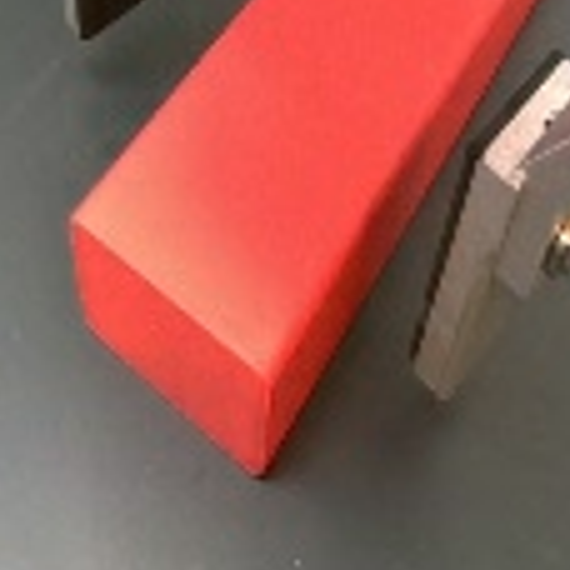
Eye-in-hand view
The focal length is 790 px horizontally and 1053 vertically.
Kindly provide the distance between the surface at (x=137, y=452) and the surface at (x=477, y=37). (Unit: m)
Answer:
Approximately 0.086 metres.
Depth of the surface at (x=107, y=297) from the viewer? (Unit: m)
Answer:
Approximately 0.132 metres.
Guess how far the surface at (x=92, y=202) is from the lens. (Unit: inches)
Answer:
Approximately 4.9 inches.
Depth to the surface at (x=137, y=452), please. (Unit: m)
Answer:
Approximately 0.135 metres.
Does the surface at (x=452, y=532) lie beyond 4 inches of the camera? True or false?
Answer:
True.
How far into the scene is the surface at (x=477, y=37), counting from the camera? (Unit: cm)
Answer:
Approximately 15.3 centimetres.
